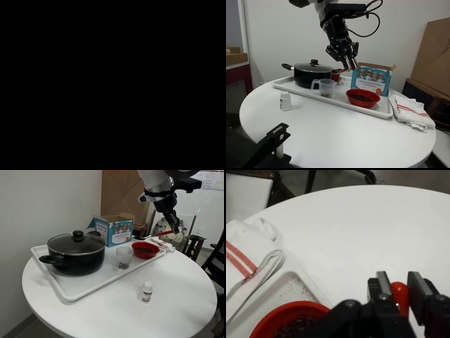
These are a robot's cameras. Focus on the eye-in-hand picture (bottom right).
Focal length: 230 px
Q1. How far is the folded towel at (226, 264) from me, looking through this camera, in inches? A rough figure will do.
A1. It's about 16 inches away.

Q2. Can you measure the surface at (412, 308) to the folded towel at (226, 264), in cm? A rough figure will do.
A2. Close to 35 centimetres.

